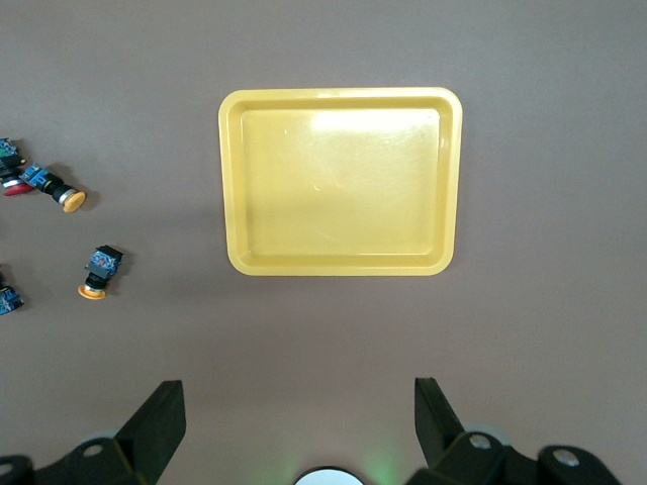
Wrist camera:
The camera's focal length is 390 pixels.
Q: How far does the arm still need to advance before the fingertips are even with the yellow tray located at x=230, y=181, in metres? Digits only.
A: 0.412
Q: In the gripper frame, what's the up/down move from the current aim to the yellow tray located at x=230, y=181, in metres?
A: 0.103 up
